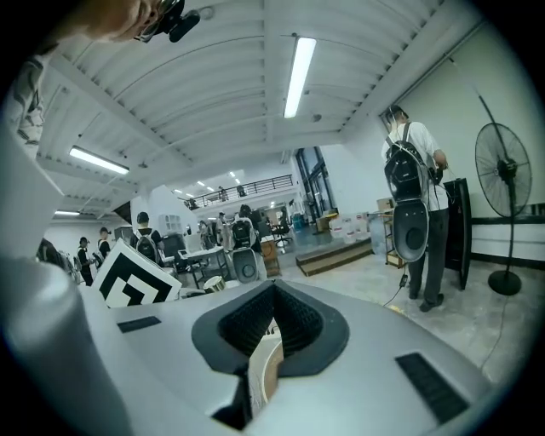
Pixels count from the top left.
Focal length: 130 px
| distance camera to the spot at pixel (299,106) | 178.2 cm |
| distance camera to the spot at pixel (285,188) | 481.3 cm |
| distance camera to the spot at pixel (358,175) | 270.1 cm |
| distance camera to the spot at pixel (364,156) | 232.8 cm |
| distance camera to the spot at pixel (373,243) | 202.2 cm |
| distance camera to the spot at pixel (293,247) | 318.5 cm |
